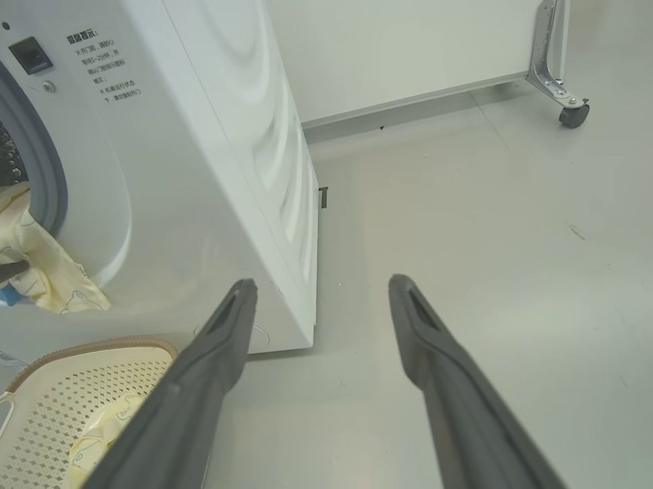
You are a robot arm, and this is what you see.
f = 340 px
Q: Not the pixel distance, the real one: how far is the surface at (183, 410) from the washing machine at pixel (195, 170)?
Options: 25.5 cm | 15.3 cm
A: 25.5 cm
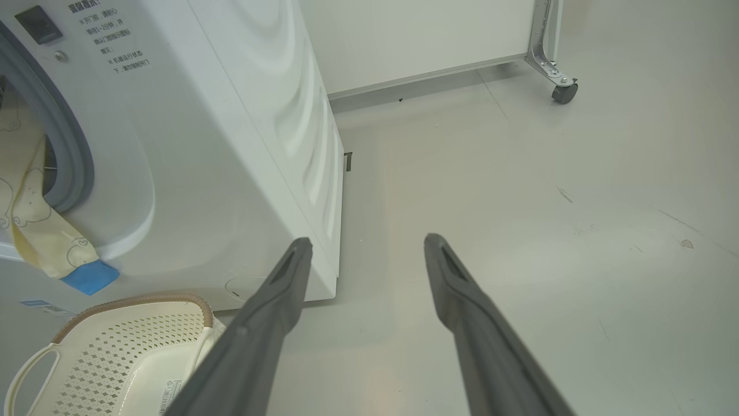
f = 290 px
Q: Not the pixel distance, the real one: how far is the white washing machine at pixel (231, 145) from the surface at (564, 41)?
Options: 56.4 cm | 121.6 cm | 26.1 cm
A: 121.6 cm
